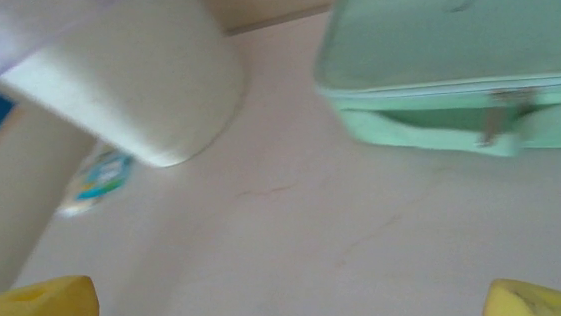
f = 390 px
Query: If I wanted my jaws lined up with the mint green case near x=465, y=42, how far would I slide sideways? (Unit: meters)
Result: 0.131 m to the right
Query: Robot, how far up or down in your own frame do you need to shift to line up with the mint green case? (Unit: meters)
Result: 0.018 m up
Query: Along the tool's pointing axis, how far past the tip is the mint green case? (Unit: meters)
Result: 0.231 m
